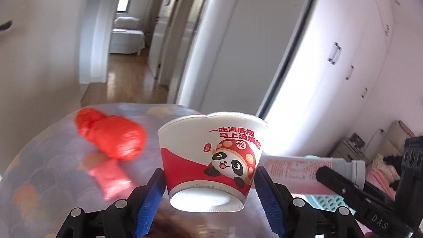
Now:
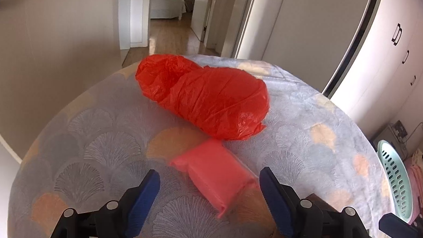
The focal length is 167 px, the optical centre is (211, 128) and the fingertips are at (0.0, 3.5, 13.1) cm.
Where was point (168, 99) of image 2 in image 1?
[90, 135]
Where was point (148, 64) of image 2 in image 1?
[80, 114]
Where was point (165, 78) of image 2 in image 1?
[88, 123]
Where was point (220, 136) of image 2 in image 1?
[112, 156]
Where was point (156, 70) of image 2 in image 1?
[84, 118]
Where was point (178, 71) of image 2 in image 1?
[95, 119]
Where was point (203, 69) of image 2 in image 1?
[107, 117]
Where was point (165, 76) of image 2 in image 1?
[88, 122]
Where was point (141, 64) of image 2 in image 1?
[79, 113]
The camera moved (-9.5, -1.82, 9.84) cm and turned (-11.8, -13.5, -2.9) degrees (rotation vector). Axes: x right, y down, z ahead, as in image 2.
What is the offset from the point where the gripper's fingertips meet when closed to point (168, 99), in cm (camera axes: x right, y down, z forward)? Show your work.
In image 1: (90, 135)
Lens distortion: too large to triangulate
Depth ≈ 13.6 cm
Right of the camera ≈ -3.6 cm
Down from the camera ≈ -2.5 cm
Offset = (right, down, depth) − fingertips = (-3.6, -2.5, 13.6) − (0.0, 3.5, 13.1) = (-3.6, -6.0, 0.5) cm
Between the fingers? no
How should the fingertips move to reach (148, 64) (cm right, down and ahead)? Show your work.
In image 1: (80, 114)
Lens distortion: too large to triangulate
Depth ≈ 14.6 cm
Right of the camera ≈ -6.1 cm
Down from the camera ≈ -6.2 cm
Offset = (right, down, depth) − fingertips = (-6.1, -6.2, 14.6) − (0.0, 3.5, 13.1) = (-6.1, -9.7, 1.5) cm
Between the fingers? no
